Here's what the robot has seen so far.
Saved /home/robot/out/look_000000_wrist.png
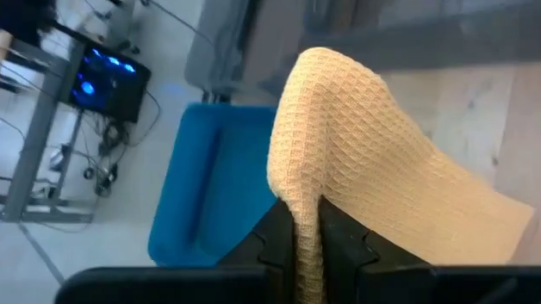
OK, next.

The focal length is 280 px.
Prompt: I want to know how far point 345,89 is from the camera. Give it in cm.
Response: 10.2

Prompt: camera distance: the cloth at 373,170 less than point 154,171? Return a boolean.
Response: True

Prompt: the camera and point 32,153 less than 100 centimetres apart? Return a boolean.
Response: False

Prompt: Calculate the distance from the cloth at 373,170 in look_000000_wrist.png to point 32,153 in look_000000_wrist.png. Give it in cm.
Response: 248.8

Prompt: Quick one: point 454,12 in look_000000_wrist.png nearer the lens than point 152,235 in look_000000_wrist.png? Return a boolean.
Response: True

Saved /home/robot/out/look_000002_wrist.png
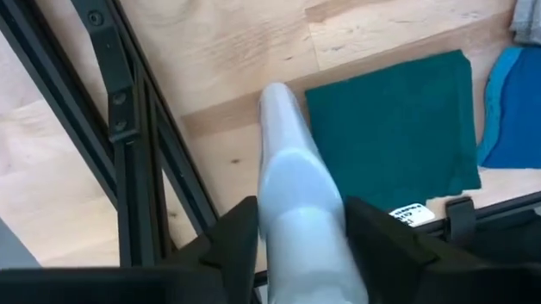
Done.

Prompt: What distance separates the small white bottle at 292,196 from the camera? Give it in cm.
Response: 9.6

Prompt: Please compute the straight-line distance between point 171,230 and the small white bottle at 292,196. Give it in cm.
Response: 21.1

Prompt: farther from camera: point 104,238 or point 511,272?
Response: point 104,238

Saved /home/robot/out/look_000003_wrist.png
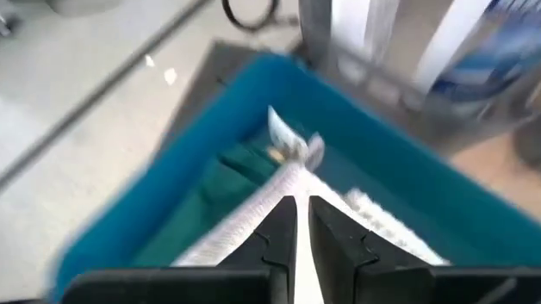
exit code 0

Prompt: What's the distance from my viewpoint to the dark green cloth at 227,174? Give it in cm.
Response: 16.2

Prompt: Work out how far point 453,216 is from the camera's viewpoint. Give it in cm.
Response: 16.0

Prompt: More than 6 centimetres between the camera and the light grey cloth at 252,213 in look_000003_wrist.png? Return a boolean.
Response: True

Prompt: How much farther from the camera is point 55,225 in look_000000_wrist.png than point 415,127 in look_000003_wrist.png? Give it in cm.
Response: 242.5

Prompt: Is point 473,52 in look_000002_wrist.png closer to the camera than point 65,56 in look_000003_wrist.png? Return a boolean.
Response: True

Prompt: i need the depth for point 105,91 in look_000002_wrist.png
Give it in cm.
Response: 22.1

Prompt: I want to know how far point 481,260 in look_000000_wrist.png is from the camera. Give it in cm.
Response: 13.5

